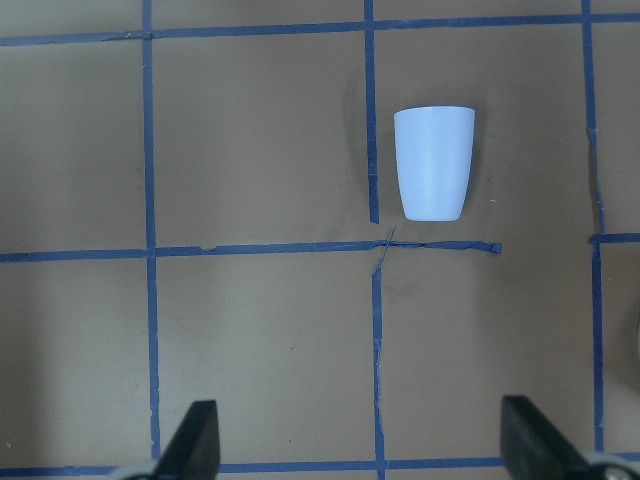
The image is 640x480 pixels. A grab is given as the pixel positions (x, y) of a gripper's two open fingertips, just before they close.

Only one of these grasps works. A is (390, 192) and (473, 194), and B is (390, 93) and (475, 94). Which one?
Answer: A

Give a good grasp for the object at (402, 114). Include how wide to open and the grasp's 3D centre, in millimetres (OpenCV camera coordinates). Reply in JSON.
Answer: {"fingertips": [[388, 169], [478, 168]], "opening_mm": 90, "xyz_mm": [113, -74, 467]}

